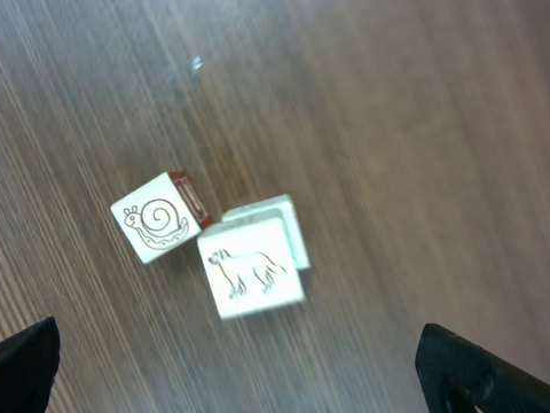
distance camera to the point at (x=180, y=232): 15.7 centimetres
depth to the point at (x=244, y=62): 17.8 centimetres
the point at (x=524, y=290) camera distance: 19.4 centimetres
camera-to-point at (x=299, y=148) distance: 18.3 centimetres
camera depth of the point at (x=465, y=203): 18.8 centimetres
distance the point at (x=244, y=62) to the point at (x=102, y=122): 7.7 centimetres
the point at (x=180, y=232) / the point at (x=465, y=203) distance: 13.6 centimetres
